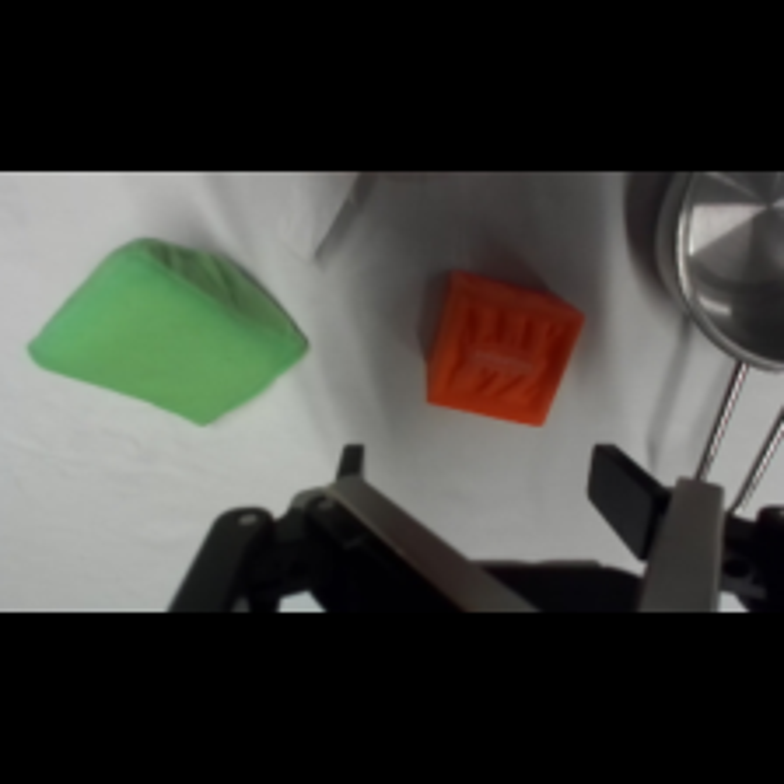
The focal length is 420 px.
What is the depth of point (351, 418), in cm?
25.8
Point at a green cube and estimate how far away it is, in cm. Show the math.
Pixel: (190, 337)
Endpoints: (149, 402), (202, 253)
Span in the image = √((202 - 149)² + (402 - 253)²) = 158 px
True span ≈ 8.2 cm
Distance = focal length · true span / span in the image = 420 · 8.2 / 158 = 21.8 cm
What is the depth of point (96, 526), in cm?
30.6
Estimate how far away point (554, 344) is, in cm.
18.8
